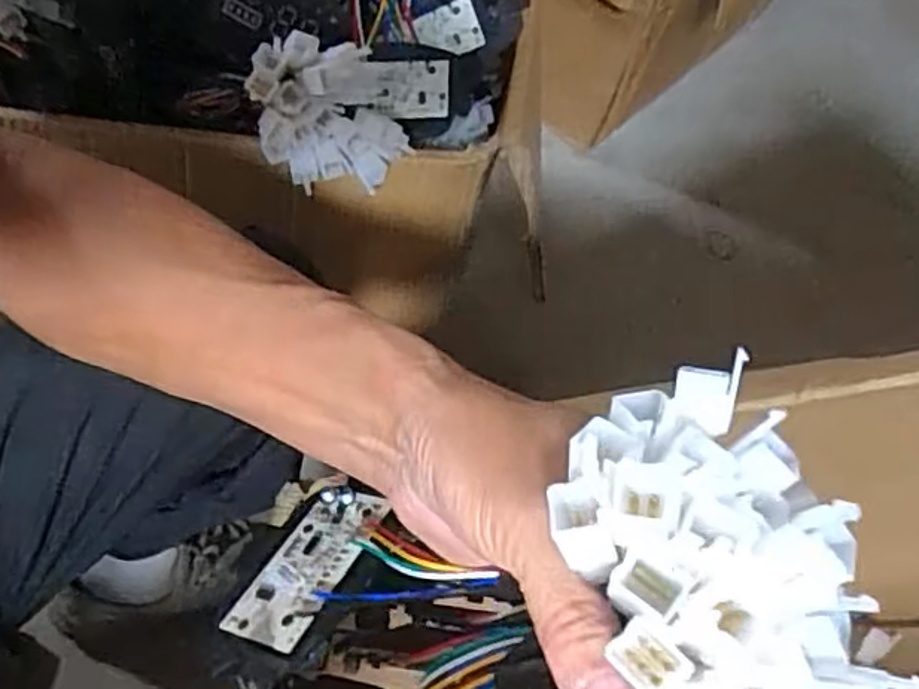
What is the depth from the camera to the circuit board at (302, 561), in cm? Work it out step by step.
Edges: (362, 491), (254, 645)
Real size across the view ≈ 8.0 cm
Size in the image = √((362 - 254)² + (645 - 491)²) = 188 px
Focal length ≈ 840 px
Distance from the camera = focal length · real size / size in the image = 840 · 8.0 / 188 = 35.7 cm
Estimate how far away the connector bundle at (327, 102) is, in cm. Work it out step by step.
Edges: (259, 137), (408, 137)
Real size across the view ≈ 9.4 cm
Size in the image = 408 - 259 = 149 px
Distance from the camera = focal length · real size / size in the image = 840 · 9.4 / 149 = 53.0 cm
